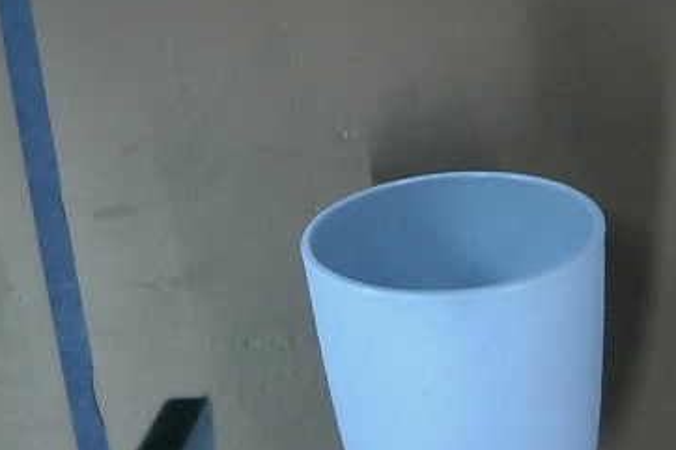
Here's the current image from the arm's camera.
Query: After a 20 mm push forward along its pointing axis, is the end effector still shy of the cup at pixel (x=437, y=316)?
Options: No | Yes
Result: Yes
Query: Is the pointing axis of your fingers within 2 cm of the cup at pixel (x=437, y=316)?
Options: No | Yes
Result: Yes
